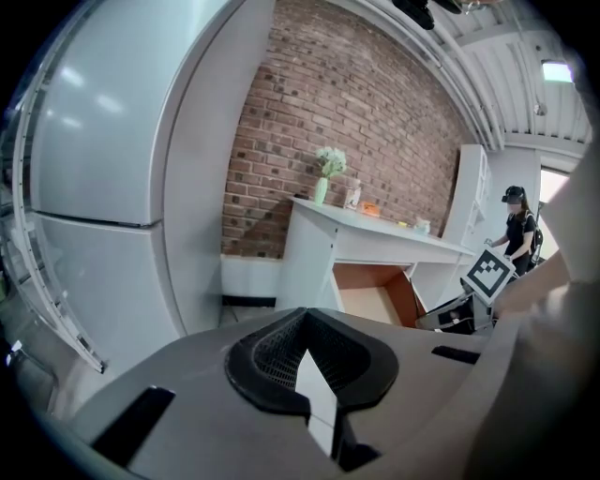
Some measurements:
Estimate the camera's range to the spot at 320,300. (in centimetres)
about 30.9 centimetres

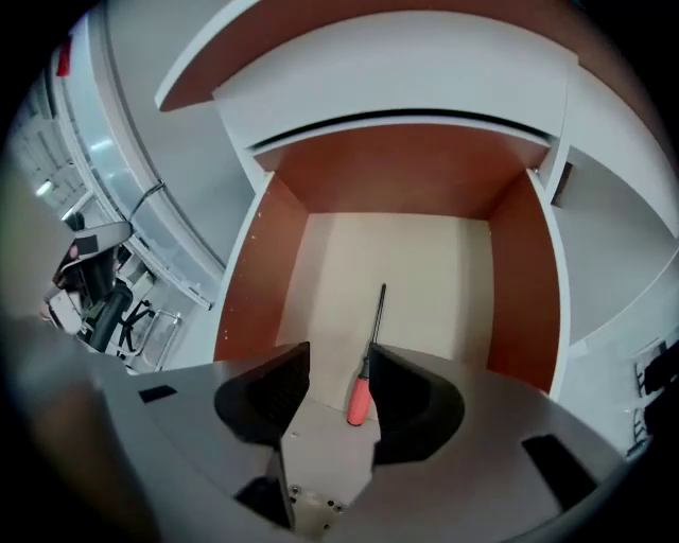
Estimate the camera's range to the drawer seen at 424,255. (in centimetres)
about 18.9 centimetres

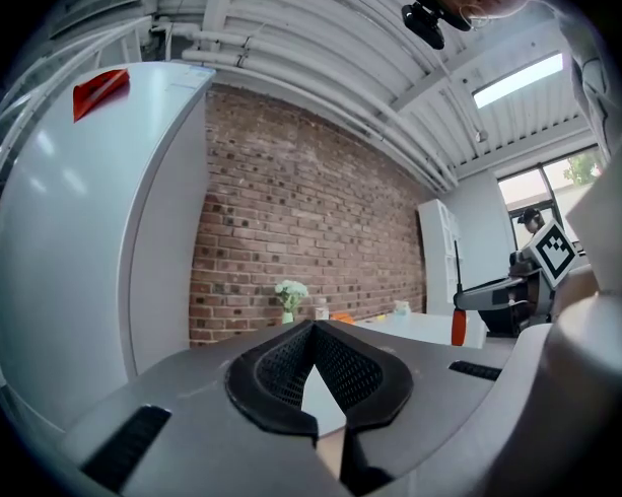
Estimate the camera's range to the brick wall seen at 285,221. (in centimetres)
about 88.9 centimetres

